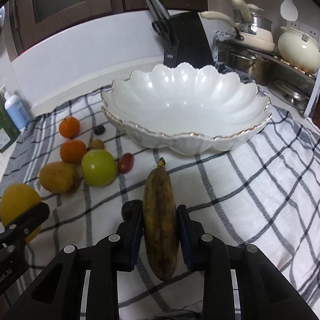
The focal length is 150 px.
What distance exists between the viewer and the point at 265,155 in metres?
0.203

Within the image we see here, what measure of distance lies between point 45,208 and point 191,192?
0.533ft

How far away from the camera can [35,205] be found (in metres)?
0.100

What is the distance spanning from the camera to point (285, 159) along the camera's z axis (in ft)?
0.635

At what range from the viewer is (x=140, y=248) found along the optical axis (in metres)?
0.137

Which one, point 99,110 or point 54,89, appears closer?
point 99,110

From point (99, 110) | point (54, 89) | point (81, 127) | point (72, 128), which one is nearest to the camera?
point (72, 128)

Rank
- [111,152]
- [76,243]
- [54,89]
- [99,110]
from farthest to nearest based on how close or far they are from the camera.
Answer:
[54,89] > [99,110] > [111,152] > [76,243]

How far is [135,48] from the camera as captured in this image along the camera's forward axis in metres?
0.410

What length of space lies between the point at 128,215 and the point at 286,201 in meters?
0.205

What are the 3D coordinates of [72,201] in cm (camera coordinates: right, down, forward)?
(-12.1, 5.6, 18.0)

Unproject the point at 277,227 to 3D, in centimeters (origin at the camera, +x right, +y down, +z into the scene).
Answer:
(14.3, 7.9, 13.0)

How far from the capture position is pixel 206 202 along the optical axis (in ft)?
0.543

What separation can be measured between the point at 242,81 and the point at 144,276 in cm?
52.7

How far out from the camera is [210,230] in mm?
144

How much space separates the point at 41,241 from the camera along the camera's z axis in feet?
0.456

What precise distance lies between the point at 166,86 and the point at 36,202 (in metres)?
0.332

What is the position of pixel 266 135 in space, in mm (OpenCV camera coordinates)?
(196, -49, 230)

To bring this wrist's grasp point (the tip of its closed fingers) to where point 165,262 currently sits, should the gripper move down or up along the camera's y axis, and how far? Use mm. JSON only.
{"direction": "down", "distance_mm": 21}

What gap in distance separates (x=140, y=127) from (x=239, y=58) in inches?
18.67

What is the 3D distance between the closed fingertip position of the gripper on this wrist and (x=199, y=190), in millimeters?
70

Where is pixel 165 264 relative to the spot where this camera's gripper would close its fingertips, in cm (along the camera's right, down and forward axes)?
(0.3, 2.2, -4.5)

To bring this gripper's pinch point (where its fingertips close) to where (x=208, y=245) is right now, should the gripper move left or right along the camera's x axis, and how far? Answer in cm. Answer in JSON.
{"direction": "right", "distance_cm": 2.4}

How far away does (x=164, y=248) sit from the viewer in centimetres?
8.6

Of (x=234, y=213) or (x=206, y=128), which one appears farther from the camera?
(x=206, y=128)

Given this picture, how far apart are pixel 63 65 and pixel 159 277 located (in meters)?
0.566

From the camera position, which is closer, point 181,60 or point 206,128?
point 206,128
